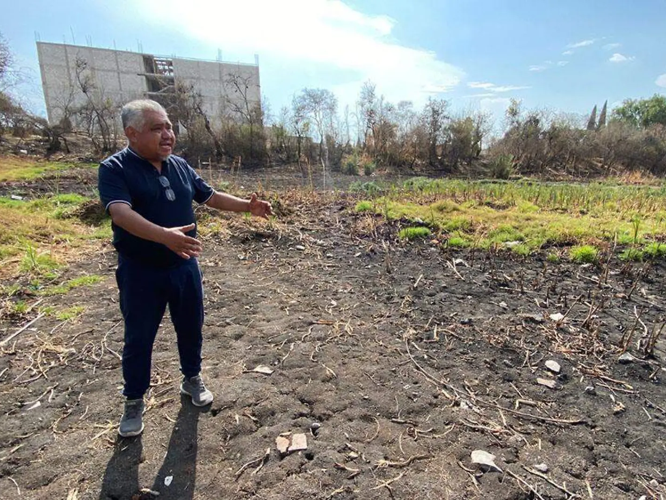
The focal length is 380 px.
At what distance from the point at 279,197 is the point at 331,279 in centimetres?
410

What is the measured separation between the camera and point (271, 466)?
198 centimetres

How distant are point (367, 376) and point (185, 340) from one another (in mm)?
1201

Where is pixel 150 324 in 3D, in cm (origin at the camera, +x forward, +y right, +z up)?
(215, -95, -39)

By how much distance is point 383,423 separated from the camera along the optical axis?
7.32 feet

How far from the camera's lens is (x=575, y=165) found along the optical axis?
2418 cm

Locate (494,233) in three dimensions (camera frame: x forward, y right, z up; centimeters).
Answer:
(583, 255, 26)

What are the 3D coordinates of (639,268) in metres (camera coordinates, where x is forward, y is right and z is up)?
(4.31, 3.75, -0.22)

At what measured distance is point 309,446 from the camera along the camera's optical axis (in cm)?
209

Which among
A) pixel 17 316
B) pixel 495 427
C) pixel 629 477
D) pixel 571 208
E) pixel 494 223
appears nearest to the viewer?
pixel 629 477

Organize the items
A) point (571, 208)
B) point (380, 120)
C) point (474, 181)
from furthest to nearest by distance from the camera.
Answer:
1. point (380, 120)
2. point (474, 181)
3. point (571, 208)

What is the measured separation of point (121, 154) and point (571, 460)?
9.04ft

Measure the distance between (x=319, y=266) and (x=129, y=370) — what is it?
3.04m

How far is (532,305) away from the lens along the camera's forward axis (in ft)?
11.9

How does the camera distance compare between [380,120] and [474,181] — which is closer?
[474,181]

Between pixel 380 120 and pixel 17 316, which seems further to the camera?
pixel 380 120

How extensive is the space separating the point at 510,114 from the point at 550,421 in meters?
26.2

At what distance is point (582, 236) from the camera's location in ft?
17.6

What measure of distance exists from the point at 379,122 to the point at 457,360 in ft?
72.0

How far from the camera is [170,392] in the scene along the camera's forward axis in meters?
2.60

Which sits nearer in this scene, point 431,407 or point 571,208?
point 431,407

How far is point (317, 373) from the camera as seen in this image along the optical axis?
2.76 m

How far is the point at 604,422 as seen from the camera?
210 centimetres
